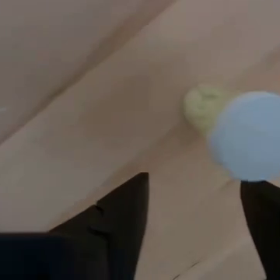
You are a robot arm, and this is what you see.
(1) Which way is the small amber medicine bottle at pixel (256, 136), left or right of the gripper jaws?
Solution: Right
